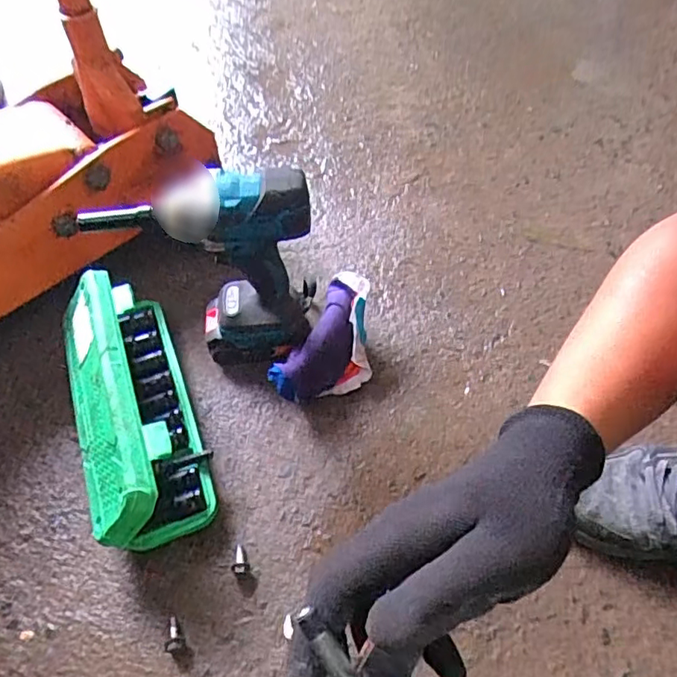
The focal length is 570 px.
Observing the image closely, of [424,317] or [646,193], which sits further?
[646,193]

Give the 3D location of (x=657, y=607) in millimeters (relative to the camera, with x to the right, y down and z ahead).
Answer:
(285, 241, 515)

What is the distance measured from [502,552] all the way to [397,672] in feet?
0.224

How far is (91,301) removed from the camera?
0.595m

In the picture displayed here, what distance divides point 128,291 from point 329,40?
2.309 ft

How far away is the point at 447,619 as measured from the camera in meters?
0.233

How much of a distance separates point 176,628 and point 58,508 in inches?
7.15

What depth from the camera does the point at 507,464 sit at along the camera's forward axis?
0.278 metres

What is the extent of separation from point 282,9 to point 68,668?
3.690 ft

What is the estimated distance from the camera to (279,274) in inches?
23.35

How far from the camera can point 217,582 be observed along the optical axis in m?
0.537

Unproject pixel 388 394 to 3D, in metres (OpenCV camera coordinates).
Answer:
(0.055, 0.062, 0.642)

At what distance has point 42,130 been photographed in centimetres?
69.3

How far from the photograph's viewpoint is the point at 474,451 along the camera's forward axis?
603 millimetres

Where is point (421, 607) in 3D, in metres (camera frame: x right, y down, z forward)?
(0.034, 0.109, 0.234)

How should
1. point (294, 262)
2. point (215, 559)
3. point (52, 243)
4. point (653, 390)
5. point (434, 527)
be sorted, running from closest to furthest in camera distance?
point (434, 527) → point (653, 390) → point (215, 559) → point (52, 243) → point (294, 262)

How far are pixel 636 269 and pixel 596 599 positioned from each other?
32.1 cm

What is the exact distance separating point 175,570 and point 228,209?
341 mm

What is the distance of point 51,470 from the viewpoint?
61.0cm

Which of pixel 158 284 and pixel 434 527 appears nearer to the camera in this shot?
pixel 434 527

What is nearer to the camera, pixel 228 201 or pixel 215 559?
pixel 228 201

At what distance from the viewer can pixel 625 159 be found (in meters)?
0.845

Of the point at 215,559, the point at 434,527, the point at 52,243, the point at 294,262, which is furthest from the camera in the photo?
the point at 294,262
